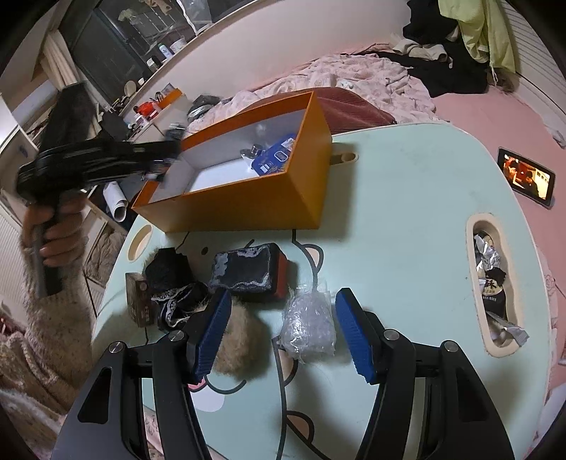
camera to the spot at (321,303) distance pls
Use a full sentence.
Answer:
From the lens, the spot at (321,303) is about 125 mm away.
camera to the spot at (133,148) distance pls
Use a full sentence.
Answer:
From the lens, the spot at (133,148) is about 148 mm away.
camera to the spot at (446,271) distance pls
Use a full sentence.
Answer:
From the lens, the spot at (446,271) is about 115 mm away.
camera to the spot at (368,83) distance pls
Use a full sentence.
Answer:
From the lens, the spot at (368,83) is about 487 mm away.
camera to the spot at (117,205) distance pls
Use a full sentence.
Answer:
From the lens, the spot at (117,205) is about 1244 mm away.
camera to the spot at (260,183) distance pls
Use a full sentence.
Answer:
From the lens, the spot at (260,183) is about 143 mm away.
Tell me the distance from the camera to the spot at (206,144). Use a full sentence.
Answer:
Seen from the camera, the spot at (206,144) lies at a depth of 283 mm.
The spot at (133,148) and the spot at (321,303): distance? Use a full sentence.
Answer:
The real-world distance between the spot at (133,148) and the spot at (321,303) is approximately 196 mm.
